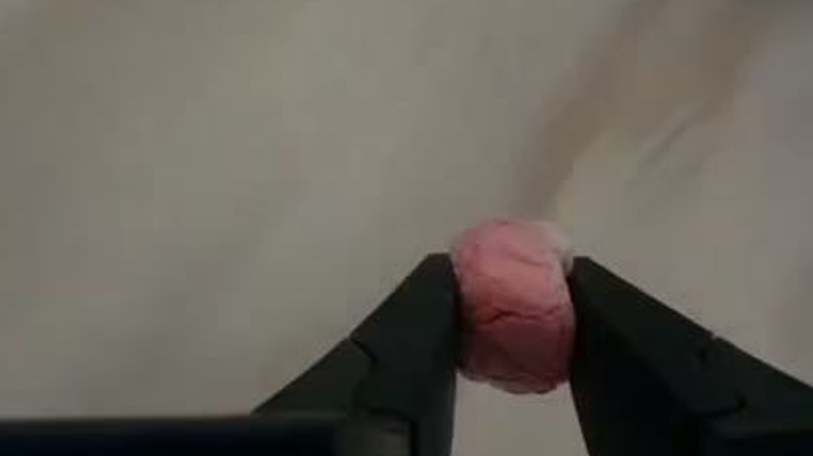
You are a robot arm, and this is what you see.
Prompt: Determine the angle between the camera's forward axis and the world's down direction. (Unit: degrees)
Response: 24

